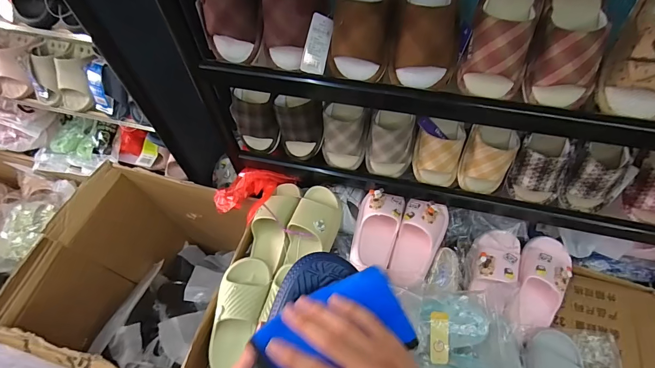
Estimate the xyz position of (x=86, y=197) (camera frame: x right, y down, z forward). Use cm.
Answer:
(-65.4, 3.7, 94.0)

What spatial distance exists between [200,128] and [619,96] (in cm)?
96.0

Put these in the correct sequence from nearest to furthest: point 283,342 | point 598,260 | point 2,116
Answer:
point 283,342, point 598,260, point 2,116

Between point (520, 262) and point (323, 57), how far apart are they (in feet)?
2.029

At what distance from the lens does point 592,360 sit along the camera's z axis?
715 millimetres

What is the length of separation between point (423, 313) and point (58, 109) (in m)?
1.062

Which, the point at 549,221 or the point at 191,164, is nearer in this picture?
the point at 549,221

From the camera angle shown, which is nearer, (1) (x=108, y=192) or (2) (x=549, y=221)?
(2) (x=549, y=221)

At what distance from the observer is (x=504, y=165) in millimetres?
701

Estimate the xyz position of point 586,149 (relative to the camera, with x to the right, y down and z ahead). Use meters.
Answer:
(0.508, -0.067, 0.678)

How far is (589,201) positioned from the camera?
2.302 ft

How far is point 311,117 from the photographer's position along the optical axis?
2.478ft

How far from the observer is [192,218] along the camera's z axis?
114.0cm

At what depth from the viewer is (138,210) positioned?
3.721 ft

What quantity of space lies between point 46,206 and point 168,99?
0.652 metres

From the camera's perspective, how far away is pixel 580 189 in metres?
0.689

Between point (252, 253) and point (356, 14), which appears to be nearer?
point (356, 14)

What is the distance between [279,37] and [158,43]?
1.349ft

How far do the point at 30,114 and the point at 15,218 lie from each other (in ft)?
1.101

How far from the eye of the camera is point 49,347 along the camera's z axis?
712 mm

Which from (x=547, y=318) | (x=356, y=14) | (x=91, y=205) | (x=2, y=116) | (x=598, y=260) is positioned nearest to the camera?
(x=356, y=14)

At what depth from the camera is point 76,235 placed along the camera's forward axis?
925 mm

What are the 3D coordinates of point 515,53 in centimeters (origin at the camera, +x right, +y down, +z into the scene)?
(26.4, -18.4, 48.7)
